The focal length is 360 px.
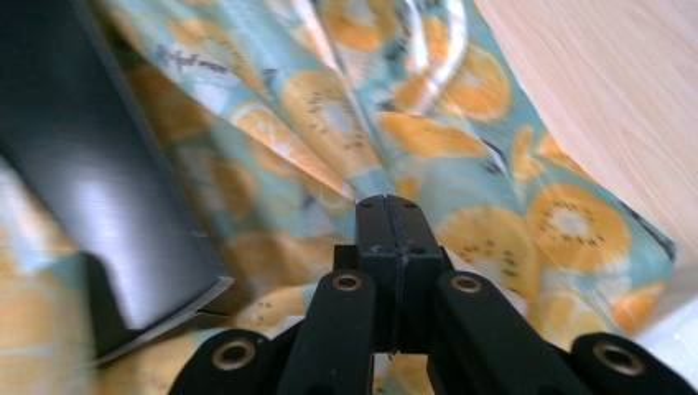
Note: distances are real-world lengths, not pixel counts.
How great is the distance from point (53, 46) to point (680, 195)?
32.7 centimetres

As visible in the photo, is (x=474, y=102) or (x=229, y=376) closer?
(x=229, y=376)

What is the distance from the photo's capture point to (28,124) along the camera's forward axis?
0.156 m

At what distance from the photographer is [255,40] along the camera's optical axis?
19.2 cm

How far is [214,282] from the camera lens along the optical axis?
14.6 cm

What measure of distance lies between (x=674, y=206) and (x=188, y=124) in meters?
0.263

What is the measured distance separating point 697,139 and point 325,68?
219mm

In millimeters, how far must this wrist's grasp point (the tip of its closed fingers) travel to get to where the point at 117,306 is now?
104

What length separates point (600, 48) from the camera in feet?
0.734

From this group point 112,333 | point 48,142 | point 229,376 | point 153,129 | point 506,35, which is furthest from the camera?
point 506,35

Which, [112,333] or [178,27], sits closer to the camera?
[112,333]

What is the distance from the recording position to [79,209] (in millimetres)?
151

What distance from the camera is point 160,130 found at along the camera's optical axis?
18.3 cm

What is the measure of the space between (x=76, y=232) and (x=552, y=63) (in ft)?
0.870

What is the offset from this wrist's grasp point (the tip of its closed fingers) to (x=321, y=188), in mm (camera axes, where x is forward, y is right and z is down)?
(53, -21, -13)

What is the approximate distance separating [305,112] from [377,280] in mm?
116

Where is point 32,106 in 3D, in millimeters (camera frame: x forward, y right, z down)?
(157, -140, -41)

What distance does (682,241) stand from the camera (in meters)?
0.185

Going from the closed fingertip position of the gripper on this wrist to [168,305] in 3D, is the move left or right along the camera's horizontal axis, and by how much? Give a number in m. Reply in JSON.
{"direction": "left", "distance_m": 0.082}

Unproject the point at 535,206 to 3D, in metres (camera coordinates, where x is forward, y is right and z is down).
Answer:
(0.178, 0.094, 0.004)

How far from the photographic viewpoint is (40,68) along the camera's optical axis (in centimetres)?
16.1

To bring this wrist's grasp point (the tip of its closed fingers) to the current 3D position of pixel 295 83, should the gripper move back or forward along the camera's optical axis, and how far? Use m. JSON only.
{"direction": "forward", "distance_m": 0.070}

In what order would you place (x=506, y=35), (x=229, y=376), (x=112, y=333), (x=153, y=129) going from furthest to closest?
(x=506, y=35) > (x=153, y=129) > (x=112, y=333) > (x=229, y=376)

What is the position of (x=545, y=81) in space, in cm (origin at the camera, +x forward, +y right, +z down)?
(21.2, 11.8, -7.0)

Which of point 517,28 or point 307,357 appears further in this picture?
point 517,28

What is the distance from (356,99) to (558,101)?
120 millimetres

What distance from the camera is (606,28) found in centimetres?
23.0
